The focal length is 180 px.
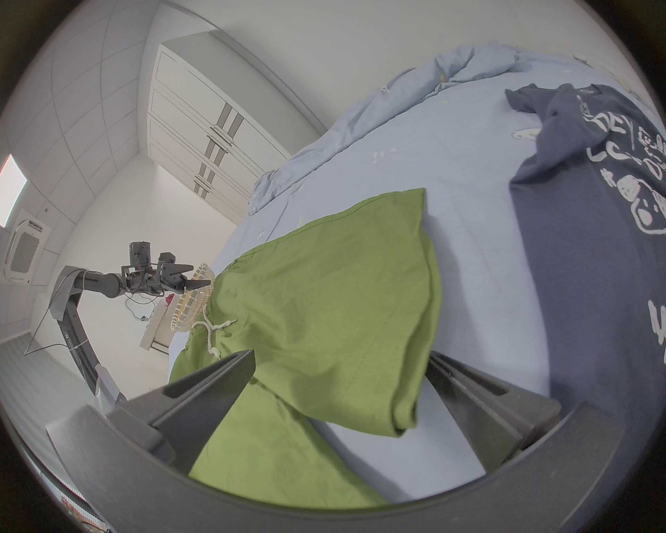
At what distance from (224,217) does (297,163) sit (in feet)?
6.618

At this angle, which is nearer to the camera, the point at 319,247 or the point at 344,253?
the point at 344,253

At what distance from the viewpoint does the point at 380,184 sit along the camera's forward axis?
0.740 feet

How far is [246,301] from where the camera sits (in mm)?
232

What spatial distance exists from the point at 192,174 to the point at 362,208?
7.509 feet

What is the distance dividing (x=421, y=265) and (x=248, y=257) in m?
0.399

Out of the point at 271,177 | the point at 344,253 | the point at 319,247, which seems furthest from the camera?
the point at 271,177

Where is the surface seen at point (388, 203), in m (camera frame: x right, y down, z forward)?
(0.057, -0.063, 0.171)

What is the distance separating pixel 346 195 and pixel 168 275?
1.489ft

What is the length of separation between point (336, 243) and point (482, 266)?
139 millimetres

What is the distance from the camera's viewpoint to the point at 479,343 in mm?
73

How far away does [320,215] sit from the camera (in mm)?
292

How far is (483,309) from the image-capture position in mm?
80

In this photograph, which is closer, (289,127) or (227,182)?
(289,127)

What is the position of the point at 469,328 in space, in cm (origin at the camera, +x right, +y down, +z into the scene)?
(7.5, 3.4, 8.0)

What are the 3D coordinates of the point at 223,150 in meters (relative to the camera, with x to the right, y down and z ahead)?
(-0.913, -0.982, 1.210)

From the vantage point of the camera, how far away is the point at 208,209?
6.589ft

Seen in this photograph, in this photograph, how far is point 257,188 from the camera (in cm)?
106.1

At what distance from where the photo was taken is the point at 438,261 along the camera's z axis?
4.57 inches

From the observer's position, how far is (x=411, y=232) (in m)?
0.132

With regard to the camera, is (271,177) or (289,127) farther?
(289,127)

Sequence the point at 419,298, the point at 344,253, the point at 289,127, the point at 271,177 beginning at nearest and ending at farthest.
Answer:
the point at 419,298 → the point at 344,253 → the point at 271,177 → the point at 289,127

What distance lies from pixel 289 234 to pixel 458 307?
285 mm
